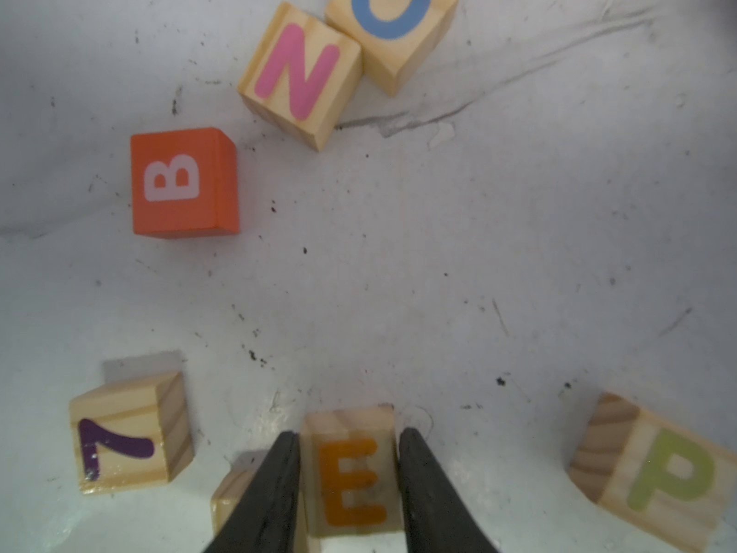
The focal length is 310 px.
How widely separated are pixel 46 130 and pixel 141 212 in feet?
0.199

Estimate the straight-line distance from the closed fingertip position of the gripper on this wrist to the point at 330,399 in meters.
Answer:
0.016

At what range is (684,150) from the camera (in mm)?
108

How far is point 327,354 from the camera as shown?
10.7 cm

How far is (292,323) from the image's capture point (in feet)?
0.351

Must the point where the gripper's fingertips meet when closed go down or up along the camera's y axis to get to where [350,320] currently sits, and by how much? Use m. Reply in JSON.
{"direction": "up", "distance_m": 0.035}

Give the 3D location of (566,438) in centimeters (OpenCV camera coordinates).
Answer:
(6.5, 5.0, 10.9)

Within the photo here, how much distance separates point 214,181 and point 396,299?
69mm

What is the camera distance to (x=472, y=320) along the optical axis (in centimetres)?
10.8

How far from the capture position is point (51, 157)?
0.349ft

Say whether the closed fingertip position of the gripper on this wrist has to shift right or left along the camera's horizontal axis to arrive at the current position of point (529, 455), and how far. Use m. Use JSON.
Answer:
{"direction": "right", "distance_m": 0.060}

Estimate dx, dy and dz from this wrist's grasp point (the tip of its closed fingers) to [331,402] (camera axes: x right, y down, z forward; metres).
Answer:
(-0.006, -0.009, 0.011)

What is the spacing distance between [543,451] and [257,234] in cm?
11.9

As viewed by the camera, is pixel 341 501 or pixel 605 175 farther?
pixel 605 175

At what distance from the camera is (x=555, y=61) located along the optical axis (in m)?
0.108

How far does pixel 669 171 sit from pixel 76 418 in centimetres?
20.5

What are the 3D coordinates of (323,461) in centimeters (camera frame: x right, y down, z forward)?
(-1.3, 4.9, 8.8)

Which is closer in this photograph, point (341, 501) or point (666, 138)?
point (341, 501)

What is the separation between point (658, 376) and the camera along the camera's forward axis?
10.9 cm

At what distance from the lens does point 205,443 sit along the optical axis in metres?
0.107

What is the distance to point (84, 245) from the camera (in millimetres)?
106

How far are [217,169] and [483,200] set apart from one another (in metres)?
0.087

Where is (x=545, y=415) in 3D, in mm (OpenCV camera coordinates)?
(58, 43, 108)

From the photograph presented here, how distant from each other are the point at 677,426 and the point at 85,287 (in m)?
0.196
